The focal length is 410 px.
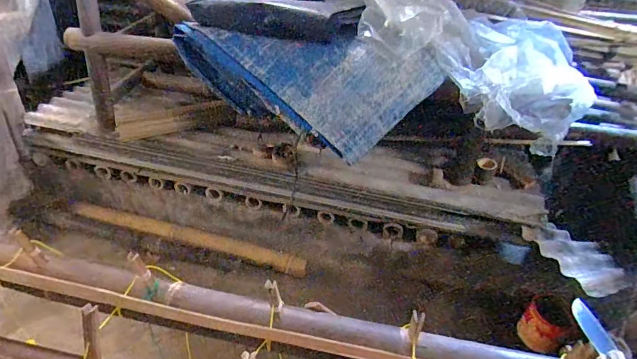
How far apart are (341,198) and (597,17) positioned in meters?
1.108

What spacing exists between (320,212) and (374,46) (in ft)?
2.123

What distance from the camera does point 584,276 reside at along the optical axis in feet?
4.123

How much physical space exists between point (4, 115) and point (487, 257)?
1.954m

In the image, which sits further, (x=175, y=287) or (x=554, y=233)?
(x=554, y=233)

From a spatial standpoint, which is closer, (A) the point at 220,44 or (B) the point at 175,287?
(B) the point at 175,287

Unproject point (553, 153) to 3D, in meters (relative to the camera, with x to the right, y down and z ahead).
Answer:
(0.715, -0.079, 1.269)

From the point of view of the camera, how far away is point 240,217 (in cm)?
164.7

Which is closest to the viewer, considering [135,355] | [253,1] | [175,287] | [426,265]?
[175,287]

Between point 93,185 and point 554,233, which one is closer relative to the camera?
point 554,233

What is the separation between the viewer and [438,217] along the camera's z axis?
149.2 cm

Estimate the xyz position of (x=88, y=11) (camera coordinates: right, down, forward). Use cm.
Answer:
(-76.6, -55.9, 130.7)

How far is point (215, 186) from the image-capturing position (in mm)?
1626

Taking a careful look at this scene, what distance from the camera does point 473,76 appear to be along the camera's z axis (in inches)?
46.80

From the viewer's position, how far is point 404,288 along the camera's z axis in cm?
164.5

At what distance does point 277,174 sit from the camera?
1.489 m

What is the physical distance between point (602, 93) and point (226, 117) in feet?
5.274

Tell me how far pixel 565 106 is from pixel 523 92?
122mm

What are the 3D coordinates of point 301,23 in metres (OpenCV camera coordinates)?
(-0.052, -0.453, 1.163)

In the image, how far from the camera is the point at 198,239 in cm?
168.4

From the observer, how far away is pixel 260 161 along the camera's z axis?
1492mm

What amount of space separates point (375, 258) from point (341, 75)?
76.2 cm

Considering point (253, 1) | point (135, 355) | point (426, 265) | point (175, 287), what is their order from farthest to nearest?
point (426, 265)
point (135, 355)
point (253, 1)
point (175, 287)
